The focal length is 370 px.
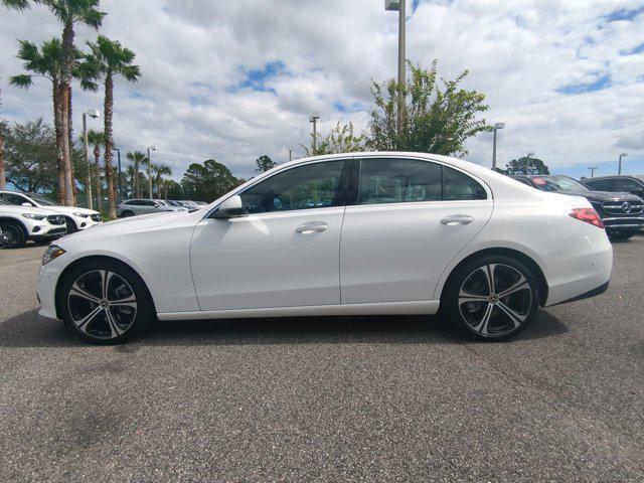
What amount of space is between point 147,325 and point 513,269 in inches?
118

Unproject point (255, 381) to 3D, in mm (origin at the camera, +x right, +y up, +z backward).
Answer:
(-434, -910, -2416)

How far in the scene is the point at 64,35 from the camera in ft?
58.5

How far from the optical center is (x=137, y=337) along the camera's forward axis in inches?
123

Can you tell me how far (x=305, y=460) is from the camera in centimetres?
171

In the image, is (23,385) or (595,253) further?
(595,253)

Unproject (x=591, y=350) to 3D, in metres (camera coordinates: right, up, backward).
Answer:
(2.04, -0.83, -2.82)

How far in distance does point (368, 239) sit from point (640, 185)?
39.7 feet

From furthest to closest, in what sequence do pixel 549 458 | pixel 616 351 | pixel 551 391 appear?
pixel 616 351 > pixel 551 391 > pixel 549 458

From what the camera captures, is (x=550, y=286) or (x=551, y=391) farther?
(x=550, y=286)

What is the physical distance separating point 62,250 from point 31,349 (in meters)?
0.83

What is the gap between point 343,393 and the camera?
2256 mm

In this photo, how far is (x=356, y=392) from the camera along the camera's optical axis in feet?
7.42

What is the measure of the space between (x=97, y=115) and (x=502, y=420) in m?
24.3

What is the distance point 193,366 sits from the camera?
104 inches

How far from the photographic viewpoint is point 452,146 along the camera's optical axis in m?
10.2

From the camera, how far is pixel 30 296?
183 inches

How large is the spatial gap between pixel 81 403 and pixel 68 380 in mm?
365

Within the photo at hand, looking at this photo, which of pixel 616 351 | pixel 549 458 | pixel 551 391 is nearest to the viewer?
pixel 549 458

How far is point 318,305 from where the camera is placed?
2.98m

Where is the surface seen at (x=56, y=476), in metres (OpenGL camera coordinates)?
(-1.17, -1.03, -1.64)

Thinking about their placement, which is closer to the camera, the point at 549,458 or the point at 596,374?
the point at 549,458

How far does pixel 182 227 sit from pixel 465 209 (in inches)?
89.6
